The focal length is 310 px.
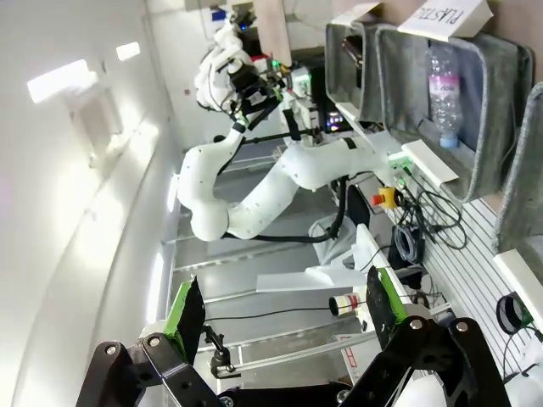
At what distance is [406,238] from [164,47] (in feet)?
17.804

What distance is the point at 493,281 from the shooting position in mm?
600

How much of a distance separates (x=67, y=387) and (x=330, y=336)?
2.371m

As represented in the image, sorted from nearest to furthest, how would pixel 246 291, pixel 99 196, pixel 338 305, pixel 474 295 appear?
pixel 474 295
pixel 338 305
pixel 99 196
pixel 246 291

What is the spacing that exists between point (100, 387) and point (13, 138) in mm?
2134

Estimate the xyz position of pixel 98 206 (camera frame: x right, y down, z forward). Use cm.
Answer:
(-150.1, -3.6, 241.1)

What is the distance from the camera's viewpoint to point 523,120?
22.3 cm

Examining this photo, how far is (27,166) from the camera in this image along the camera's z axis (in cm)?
154.9

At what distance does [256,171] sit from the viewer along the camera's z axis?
534.2cm

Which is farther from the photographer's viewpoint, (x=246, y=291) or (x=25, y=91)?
(x=246, y=291)

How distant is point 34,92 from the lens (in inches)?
65.01

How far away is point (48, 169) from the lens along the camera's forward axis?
5.861 feet

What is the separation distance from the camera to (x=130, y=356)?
0.092 metres

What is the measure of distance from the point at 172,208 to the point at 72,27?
2892 millimetres

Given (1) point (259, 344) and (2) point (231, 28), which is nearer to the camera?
(2) point (231, 28)

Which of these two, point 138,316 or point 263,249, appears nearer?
point 138,316

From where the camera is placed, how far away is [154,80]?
4743mm

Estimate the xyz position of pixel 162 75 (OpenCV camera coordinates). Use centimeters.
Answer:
(-199.8, -247.2, 507.8)

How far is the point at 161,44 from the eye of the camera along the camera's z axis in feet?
15.569

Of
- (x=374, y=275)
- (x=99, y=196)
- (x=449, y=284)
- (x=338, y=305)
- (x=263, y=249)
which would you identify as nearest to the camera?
(x=374, y=275)

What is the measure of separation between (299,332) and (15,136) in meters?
2.964

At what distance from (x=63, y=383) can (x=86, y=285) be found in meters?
0.791

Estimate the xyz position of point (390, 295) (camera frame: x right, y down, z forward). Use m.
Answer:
(0.048, 0.034, 0.114)
